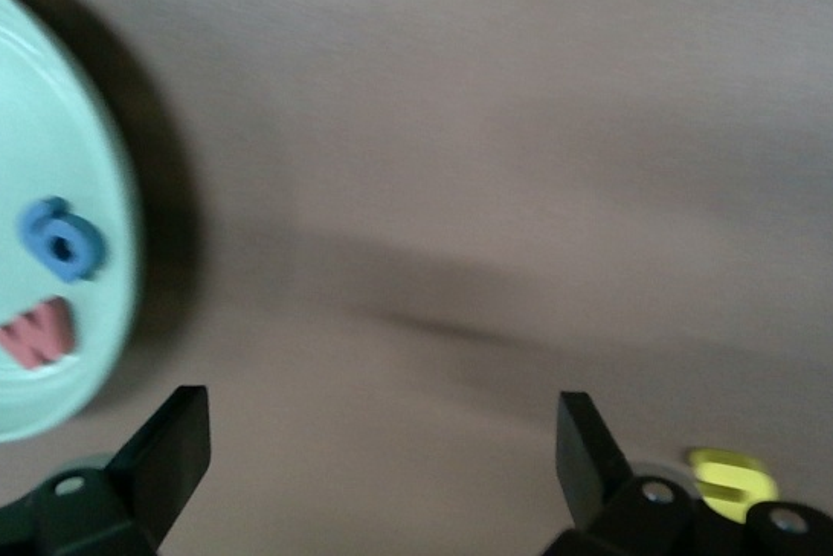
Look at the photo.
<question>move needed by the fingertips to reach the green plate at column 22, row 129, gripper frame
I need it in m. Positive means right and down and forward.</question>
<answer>(-0.148, -0.082, 0.075)</answer>
